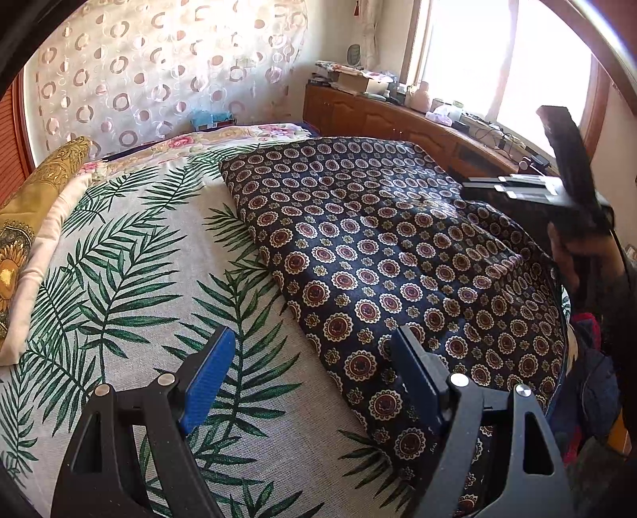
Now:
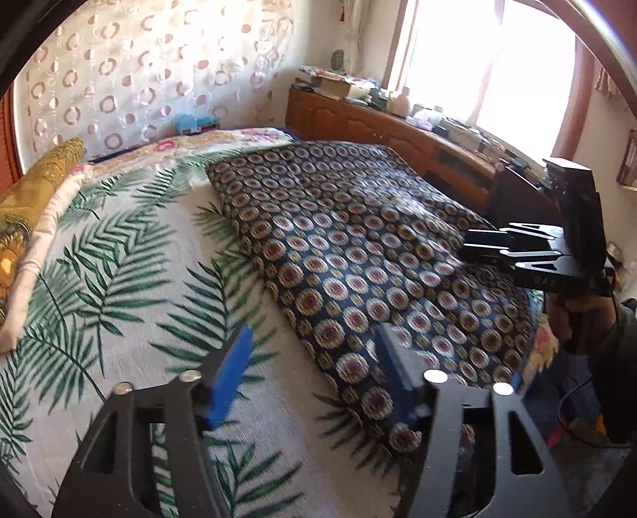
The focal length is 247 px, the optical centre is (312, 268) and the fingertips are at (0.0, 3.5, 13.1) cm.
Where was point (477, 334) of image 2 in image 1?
[514, 359]
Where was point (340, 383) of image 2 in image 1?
[370, 420]
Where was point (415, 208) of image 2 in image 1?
[449, 212]
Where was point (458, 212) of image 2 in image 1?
[490, 216]
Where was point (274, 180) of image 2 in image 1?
[294, 179]
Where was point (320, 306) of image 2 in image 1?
[349, 332]
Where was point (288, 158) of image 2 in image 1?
[309, 155]
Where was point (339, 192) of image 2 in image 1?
[366, 193]
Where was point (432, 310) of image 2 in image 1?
[470, 332]
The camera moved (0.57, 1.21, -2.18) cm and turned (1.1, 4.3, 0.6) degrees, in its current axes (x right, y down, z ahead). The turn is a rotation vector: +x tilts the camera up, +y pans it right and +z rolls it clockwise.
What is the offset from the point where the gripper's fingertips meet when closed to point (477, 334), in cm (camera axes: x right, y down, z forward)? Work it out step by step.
Match in image 1: (514, 359)
Lens distortion: too large to triangulate
Depth ≈ 14.0 cm
Right of the camera ≈ 11.5 cm
Down from the camera ≈ 4.6 cm
From the fingertips = (right, down, depth) − fingertips = (11.5, 4.6, 14.0) − (0.0, 3.5, 13.1) = (11.5, 1.1, 0.9) cm
Between the fingers? no
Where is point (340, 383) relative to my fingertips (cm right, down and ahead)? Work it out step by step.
Match in image 1: (370, 420)
Lens distortion: too large to triangulate
Depth ≈ 12.0 cm
Right of the camera ≈ 1.5 cm
Down from the camera ≈ 6.0 cm
From the fingertips = (right, down, depth) − fingertips = (1.5, 6.0, 12.0) − (0.0, 3.5, 13.1) = (1.5, 2.5, -1.1) cm
Between the fingers? no
